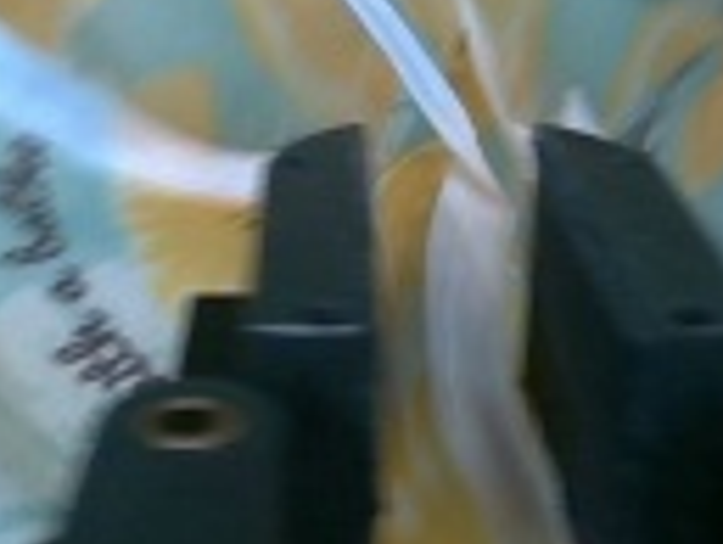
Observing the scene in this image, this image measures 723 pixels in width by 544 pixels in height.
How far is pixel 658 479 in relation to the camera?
3.12 inches

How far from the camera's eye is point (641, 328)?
0.078 m

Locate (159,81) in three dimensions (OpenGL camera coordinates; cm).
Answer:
(-2.4, 2.3, -14.6)

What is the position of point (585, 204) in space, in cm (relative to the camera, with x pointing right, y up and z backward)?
(1.7, 0.5, -9.3)

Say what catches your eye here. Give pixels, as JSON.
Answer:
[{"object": "cloth", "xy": [8, 42]}]

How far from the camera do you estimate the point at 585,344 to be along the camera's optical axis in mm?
85

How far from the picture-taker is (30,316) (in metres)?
0.120

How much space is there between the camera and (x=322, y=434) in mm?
79

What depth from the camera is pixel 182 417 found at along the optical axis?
0.073 m

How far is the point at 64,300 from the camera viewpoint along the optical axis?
0.120m

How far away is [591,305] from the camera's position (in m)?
0.084
